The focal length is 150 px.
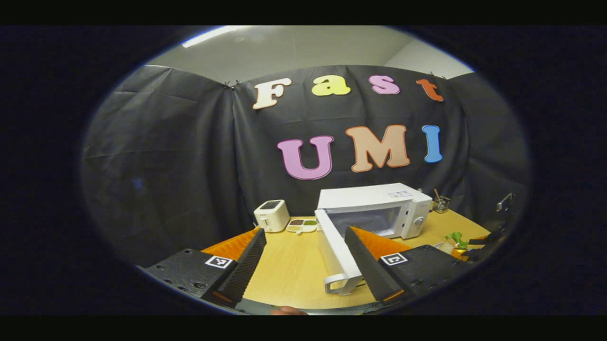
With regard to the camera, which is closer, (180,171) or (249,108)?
(180,171)

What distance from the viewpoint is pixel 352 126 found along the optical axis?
28.20 inches

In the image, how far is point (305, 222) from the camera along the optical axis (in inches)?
29.93

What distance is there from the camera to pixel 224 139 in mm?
799

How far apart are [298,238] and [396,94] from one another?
3.259 ft

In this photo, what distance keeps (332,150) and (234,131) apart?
2.014ft

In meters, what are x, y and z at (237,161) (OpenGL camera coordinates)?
(-0.418, 0.095, -0.887)

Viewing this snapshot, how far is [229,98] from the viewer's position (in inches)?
31.85

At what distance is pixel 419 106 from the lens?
0.592 meters

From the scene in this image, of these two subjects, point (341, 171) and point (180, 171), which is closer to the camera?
point (180, 171)

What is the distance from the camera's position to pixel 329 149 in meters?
0.766

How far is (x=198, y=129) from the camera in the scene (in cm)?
62.4

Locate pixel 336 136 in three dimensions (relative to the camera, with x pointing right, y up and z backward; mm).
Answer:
(166, 228, -744)

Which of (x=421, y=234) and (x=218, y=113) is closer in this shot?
(x=421, y=234)

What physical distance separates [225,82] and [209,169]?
72.3cm

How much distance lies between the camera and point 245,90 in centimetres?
77.9

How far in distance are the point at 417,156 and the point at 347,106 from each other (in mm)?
497

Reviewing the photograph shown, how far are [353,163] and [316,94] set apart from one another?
47.2 cm

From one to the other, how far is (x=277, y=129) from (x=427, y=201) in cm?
79.8

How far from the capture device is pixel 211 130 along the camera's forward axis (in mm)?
703

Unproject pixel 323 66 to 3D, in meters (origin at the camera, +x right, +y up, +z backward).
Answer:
(0.110, 0.716, -0.658)
